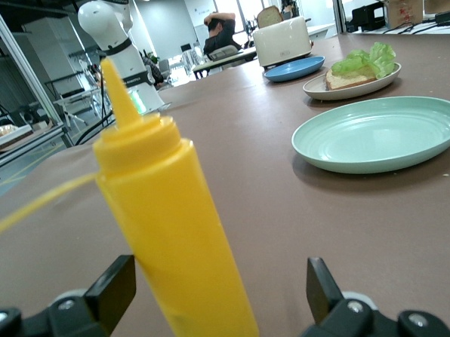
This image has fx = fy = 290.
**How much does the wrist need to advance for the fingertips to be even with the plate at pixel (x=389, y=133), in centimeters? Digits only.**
21.8

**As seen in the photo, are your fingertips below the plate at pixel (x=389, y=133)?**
Yes

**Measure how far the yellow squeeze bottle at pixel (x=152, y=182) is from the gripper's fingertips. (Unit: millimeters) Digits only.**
73

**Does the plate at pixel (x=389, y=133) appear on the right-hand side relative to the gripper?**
Yes

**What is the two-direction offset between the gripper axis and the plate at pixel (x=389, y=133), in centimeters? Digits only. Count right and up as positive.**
[20.2, 6.5]

